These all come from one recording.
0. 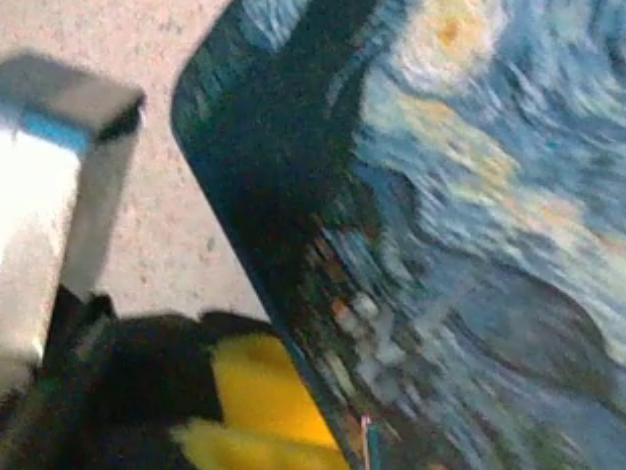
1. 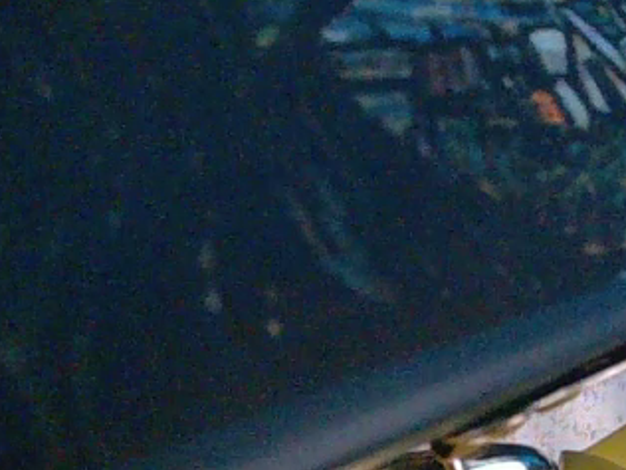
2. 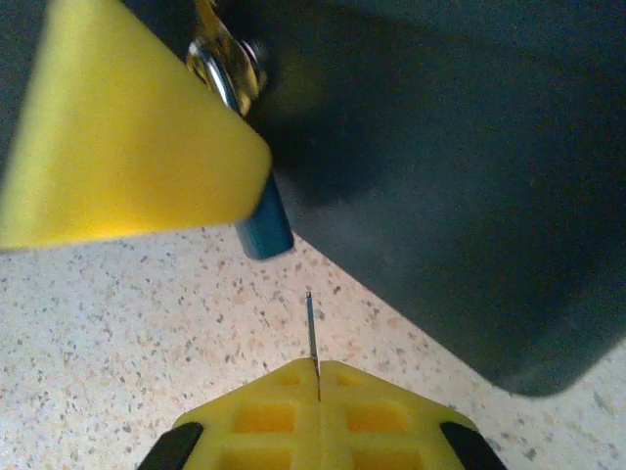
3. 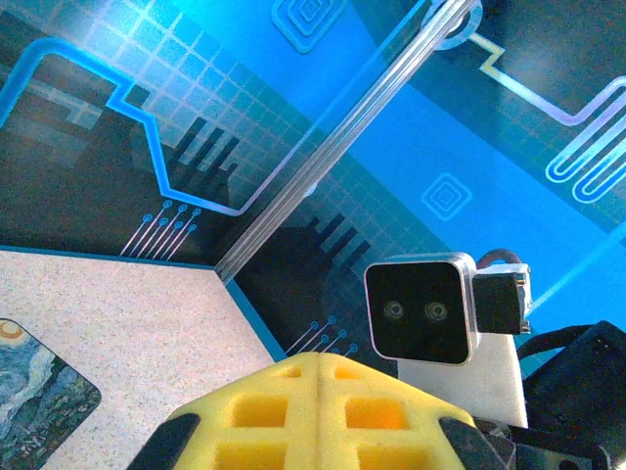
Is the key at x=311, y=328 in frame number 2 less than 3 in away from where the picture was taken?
no
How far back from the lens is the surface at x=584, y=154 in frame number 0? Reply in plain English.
The camera is 4.5 in from the surface at x=584, y=154 in frame number 0.
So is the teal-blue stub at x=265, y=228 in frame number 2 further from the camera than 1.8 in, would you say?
yes
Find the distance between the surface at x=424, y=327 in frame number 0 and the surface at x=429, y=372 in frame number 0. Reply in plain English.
About 0.3 in, straight-line.
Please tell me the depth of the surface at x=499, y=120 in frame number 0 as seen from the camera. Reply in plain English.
4.9 in or so.
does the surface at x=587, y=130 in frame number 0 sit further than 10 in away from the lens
no
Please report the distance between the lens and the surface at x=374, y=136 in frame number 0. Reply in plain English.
About 5.6 in from the camera.
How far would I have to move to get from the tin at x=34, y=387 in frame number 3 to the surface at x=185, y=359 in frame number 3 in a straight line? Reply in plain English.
I get 11.0 in.
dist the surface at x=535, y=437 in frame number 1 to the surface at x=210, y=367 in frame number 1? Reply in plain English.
Somewhere around 8.2 in.
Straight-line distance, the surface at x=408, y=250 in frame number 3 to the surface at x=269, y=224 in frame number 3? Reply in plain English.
12.9 in or so.
